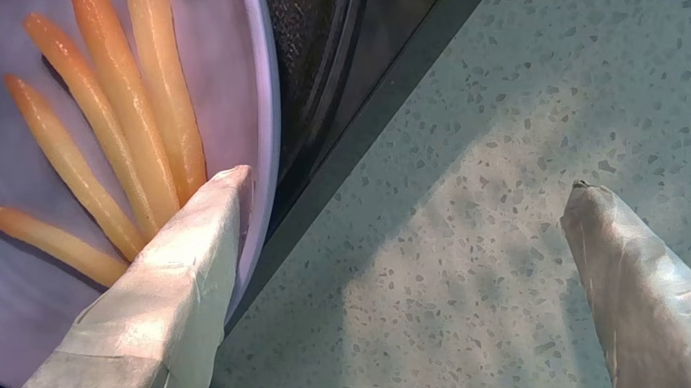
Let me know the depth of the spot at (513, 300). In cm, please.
It's roughly 15.8 centimeters from the lens.
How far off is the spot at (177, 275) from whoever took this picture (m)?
0.093 meters from the camera.
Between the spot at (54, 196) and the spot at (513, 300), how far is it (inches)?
Somewhere around 6.8 inches.
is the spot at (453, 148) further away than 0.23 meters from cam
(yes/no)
no
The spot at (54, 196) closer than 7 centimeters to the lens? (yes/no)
no
